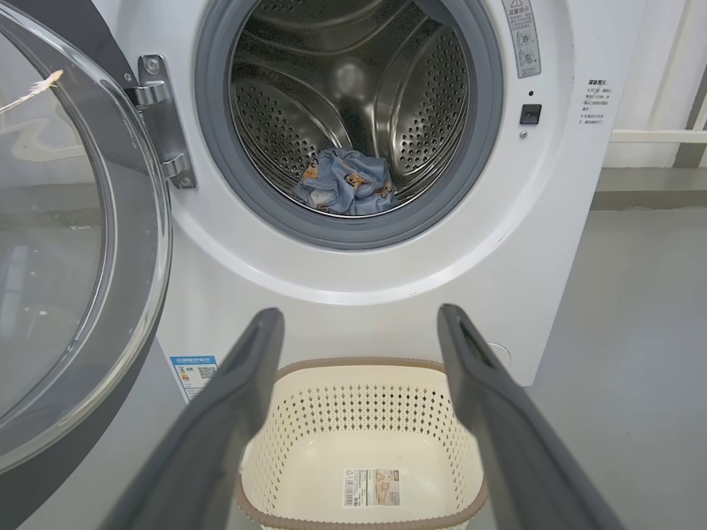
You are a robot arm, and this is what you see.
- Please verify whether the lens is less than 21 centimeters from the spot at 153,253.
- No.
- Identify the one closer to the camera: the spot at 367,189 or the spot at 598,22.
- The spot at 598,22.
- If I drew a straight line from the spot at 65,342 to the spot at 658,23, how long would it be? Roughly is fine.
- Approx. 144 centimeters.
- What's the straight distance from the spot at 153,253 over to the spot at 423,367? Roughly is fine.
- Approx. 36 centimeters.
